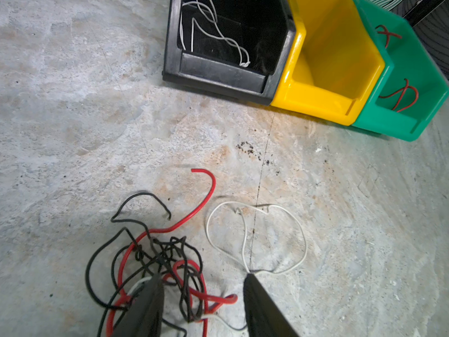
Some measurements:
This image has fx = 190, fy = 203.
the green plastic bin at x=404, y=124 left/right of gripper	Right
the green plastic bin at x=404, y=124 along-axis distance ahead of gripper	8 inches
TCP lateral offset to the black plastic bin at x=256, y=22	Right 3 inches
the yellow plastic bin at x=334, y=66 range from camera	10 inches
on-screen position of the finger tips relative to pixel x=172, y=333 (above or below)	Above
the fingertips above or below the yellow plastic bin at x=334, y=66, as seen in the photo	Below
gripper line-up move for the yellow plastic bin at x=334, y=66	Right 7 inches / up 4 inches
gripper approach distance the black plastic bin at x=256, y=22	9 inches
